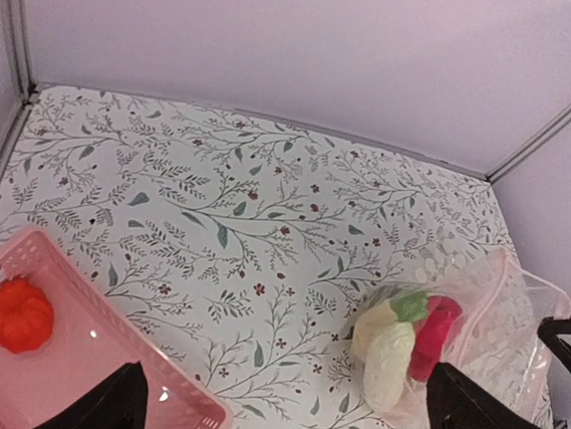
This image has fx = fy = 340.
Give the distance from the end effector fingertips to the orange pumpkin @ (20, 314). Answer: 32.7 cm
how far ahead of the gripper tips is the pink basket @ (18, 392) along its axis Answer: 9.1 cm
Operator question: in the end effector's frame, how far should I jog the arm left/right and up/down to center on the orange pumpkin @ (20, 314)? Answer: 27.3 cm to the left, 12.2 cm down
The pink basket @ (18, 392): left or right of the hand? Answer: left
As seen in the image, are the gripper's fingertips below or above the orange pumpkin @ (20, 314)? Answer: below
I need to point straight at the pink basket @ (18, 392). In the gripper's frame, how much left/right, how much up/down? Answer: 30.3 cm to the left, 21.1 cm down
